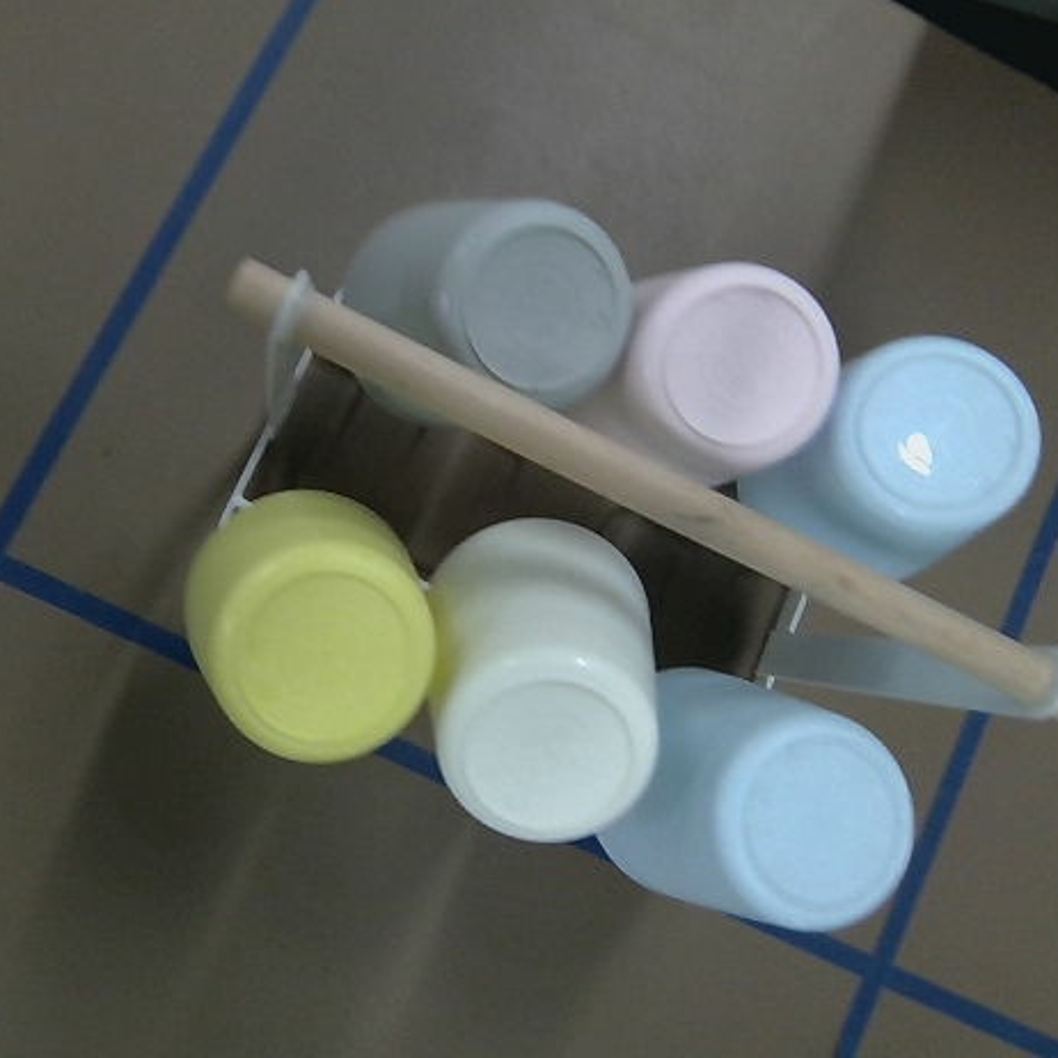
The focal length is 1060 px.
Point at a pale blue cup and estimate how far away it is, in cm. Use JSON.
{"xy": [924, 452], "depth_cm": 29.2}
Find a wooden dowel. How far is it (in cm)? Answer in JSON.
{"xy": [333, 330], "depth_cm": 25.4}
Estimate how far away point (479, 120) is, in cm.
45.1
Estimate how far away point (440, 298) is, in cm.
27.3
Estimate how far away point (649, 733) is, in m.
0.27
